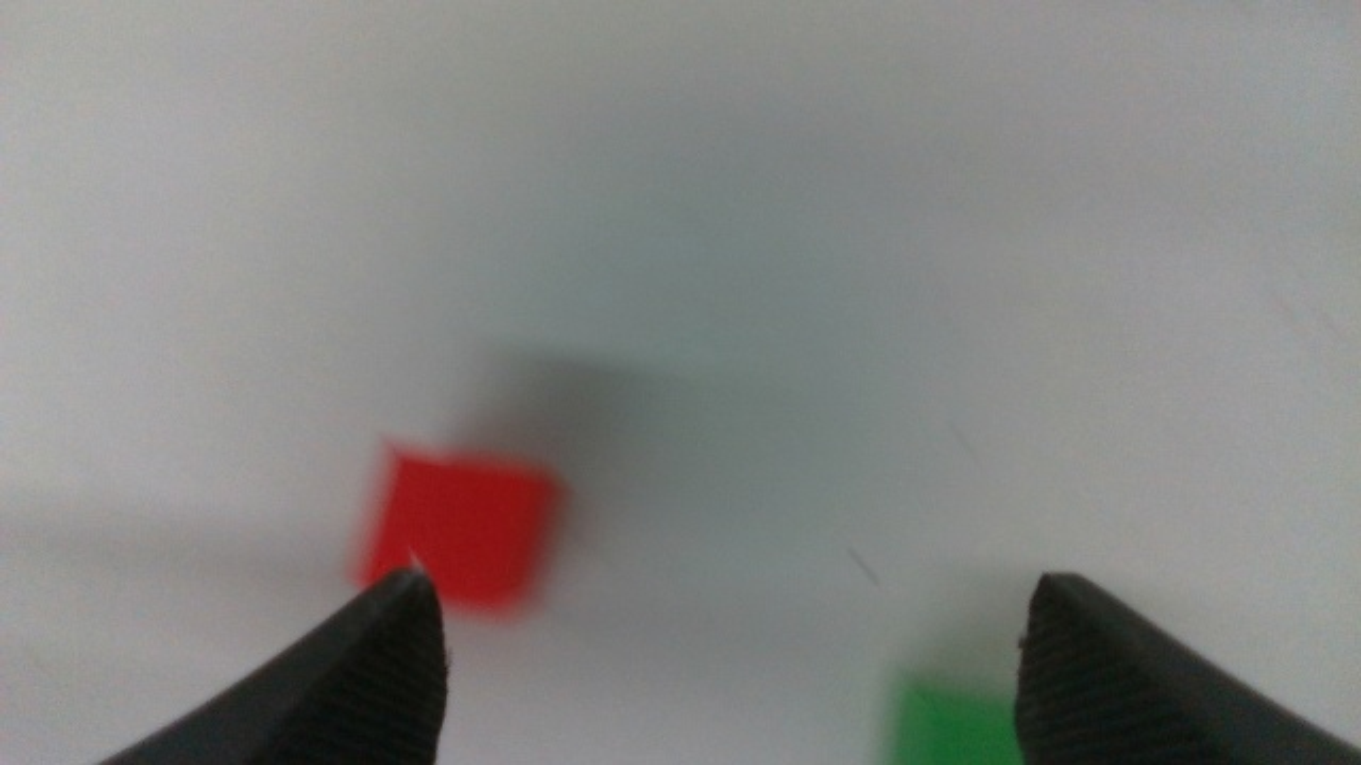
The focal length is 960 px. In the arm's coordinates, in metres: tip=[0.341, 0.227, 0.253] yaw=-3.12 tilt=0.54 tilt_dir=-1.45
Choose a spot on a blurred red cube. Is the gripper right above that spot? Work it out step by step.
Blurred red cube: at (460, 523)
Spot straight below the gripper: (736, 582)
Offset right in the image ~ -0.084 m
Offset up in the image ~ 0.019 m
Image right, in the arm's axes = (cos(yaw), sin(yaw)) = (cos(-3.12), sin(-3.12)) = (-1.000, -0.022)
Image up, in the arm's axes = (-sin(yaw), cos(yaw)) = (0.022, -1.000)
Move = offset right * image right + offset up * image up = -0.084 * (-1.000, -0.022) + 0.019 * (0.022, -1.000) = (0.084, -0.017) m
New position = tip + move = (0.341, 0.227) + (0.084, -0.017) = (0.425, 0.210) m
Distance to move = sqrt(0.084**2 + (-0.017)**2) = 0.086 m
Lined up (within 0.02 m)? 0.086 >= 0.02, so no
